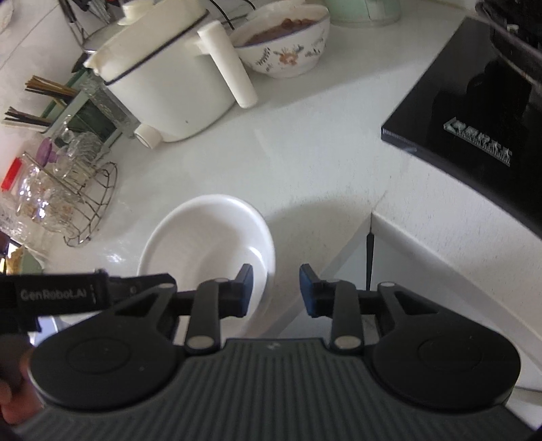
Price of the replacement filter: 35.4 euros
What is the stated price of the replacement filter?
The replacement filter is priced at 35.4 euros.
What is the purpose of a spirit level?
A spirit level is used to check whether a surface is perfectly horizontal or vertical.
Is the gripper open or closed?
It is open.
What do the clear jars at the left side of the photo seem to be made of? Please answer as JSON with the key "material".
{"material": "glass"}
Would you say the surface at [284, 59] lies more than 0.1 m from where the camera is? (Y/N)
Y
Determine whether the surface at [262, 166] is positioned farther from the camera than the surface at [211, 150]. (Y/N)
N
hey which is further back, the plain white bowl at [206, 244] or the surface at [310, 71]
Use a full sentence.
Comparing how far the plain white bowl at [206, 244] and the surface at [310, 71] are from the camera, the farther is the surface at [310, 71].
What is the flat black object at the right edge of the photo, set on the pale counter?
It appears to be a black cooktop.
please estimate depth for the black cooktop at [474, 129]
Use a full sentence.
From where the picture was taken, the black cooktop at [474, 129] is about 0.175 m away.
